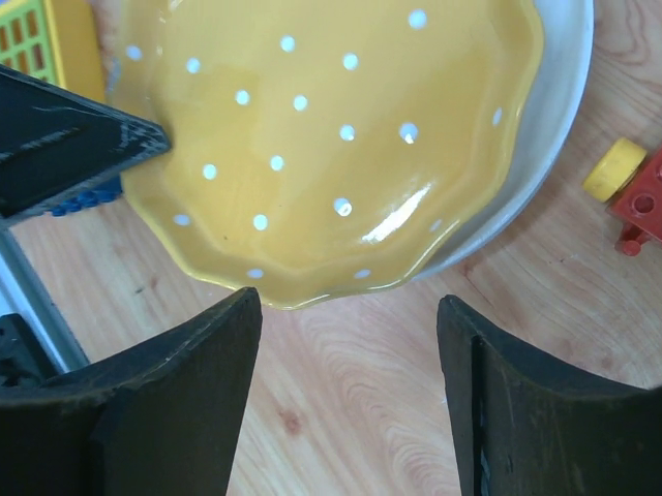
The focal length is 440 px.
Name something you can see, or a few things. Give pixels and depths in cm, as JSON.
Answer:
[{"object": "grey plate", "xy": [557, 94], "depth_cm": 17.2}]

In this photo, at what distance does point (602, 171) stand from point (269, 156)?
143mm

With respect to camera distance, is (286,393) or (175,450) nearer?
(175,450)

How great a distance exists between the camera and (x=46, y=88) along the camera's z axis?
0.186 m

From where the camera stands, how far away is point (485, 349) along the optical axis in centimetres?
9.0

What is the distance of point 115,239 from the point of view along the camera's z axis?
322 millimetres

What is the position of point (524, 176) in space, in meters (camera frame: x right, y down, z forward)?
(0.082, -0.030, 0.181)

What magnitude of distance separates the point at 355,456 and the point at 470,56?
0.712 ft

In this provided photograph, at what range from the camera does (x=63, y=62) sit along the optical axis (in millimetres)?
292

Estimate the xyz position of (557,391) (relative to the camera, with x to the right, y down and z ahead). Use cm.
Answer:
(3.4, 2.1, 6.4)

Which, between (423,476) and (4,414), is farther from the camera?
(423,476)

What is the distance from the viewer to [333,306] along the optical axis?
0.256m

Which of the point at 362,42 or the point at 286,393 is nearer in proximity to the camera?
the point at 362,42

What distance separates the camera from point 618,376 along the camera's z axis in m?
0.198

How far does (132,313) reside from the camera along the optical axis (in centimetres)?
31.8

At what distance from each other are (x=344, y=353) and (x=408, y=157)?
0.127 m

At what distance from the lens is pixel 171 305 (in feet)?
0.999
